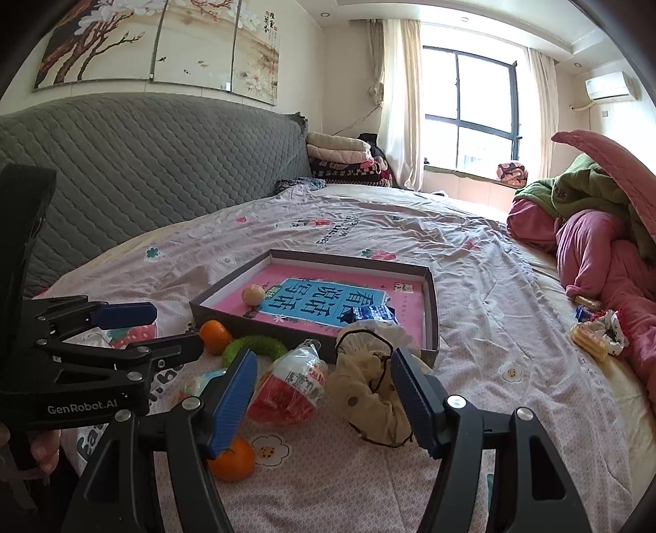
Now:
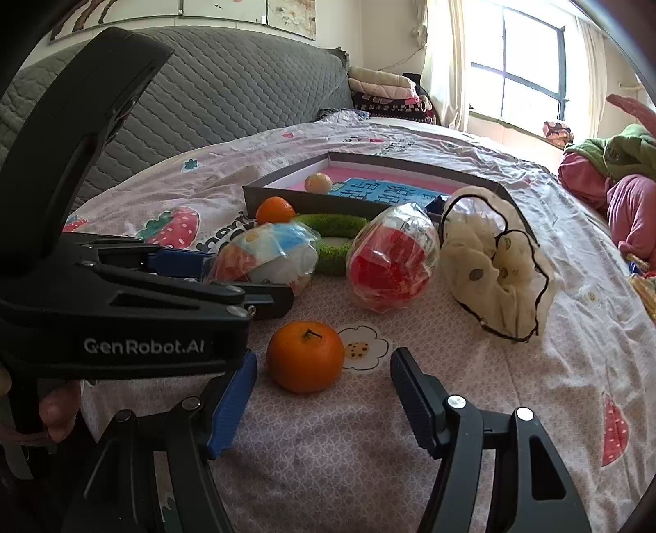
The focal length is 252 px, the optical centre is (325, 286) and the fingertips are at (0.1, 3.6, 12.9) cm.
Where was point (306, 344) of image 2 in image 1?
[227, 453]
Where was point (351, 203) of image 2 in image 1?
[273, 327]
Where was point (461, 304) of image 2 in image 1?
[346, 419]
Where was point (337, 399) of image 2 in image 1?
[251, 484]
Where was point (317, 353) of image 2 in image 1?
[233, 461]
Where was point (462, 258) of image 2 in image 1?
[343, 388]
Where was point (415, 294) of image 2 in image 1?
[304, 419]
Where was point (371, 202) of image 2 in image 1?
[290, 323]
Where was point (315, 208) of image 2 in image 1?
[246, 329]
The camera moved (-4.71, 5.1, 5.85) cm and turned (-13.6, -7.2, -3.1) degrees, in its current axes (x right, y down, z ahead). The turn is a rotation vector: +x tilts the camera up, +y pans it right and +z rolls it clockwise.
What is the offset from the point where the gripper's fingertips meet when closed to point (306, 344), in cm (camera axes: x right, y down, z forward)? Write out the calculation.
Same point in image 1: (227, 453)
Lens distortion: too large to triangulate
Depth by eye ≈ 11.2 cm
Right of the camera = (x − centre x) × depth ÷ focal length = (306 − 325) × 11.2 ÷ 252 = -0.8 cm
Down from the camera = (y − centre y) × depth ÷ focal length = (344 − 286) × 11.2 ÷ 252 = 2.6 cm
From the fingertips = (right, down, depth) − fingertips = (-0.8, 2.6, 11.2) − (0.1, 3.6, 12.9) = (-0.9, -1.0, -1.7) cm
Between the fingers? maybe
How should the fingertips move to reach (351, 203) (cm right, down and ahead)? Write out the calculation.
Same point in image 1: (273, 327)
Lens distortion: too large to triangulate
Depth by eye ≈ 20.8 cm
Right of the camera ≈ 2.3 cm
Down from the camera ≈ -7.2 cm
From the fingertips = (right, down, depth) − fingertips = (2.3, -7.2, 20.8) − (0.1, 3.6, 12.9) = (2.2, -10.8, 7.9) cm
Between the fingers? no
